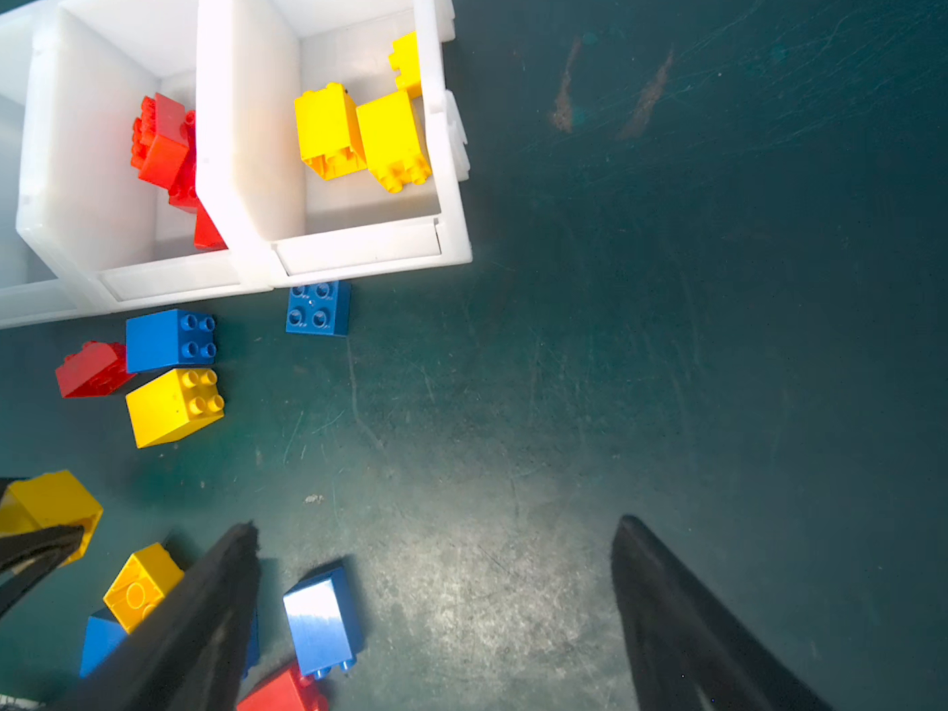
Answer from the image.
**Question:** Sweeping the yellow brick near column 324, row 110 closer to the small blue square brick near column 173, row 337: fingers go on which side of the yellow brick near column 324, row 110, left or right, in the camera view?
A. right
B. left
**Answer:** A. right

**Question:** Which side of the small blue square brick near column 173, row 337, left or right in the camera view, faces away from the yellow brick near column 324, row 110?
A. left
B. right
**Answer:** A. left

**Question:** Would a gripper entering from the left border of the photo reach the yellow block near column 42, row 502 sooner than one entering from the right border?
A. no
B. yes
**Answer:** B. yes

